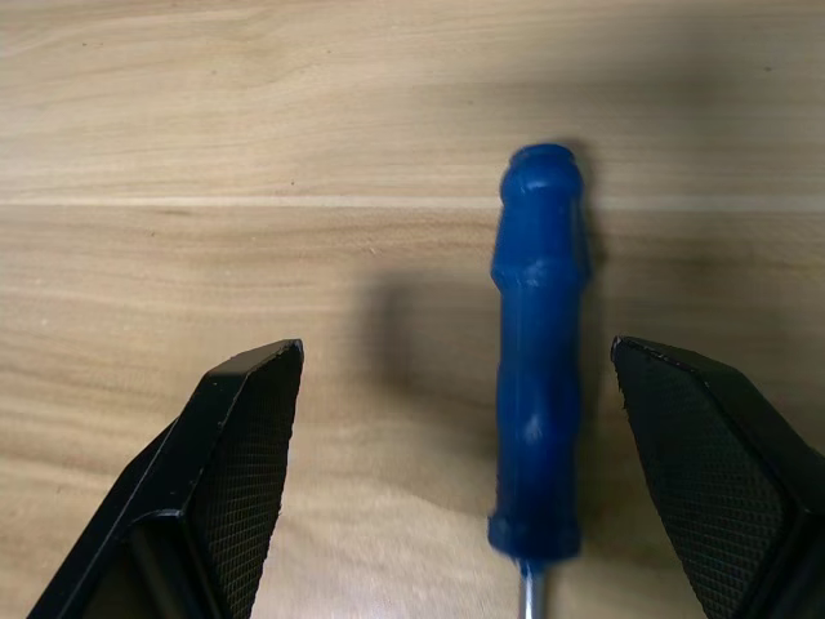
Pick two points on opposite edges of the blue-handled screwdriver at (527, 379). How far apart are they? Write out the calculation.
True size: about 1.7 cm
Edge pixels: (497, 379), (580, 380)
Apparent size = sqrt((580 - 497)^2 + (380 - 379)^2) = 83 px
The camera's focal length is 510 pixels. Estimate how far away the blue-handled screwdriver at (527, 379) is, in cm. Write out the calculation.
Distance = focal length * true size / apparent size = 510 * 1.7 / 83 = 10.4 cm
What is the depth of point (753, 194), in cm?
12.3
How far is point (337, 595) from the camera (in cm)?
12.1
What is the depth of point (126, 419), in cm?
14.8
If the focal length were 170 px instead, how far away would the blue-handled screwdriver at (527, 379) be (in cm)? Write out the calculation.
Distance = focal length * true size / apparent size = 170 * 1.7 / 83 = 3.5 cm
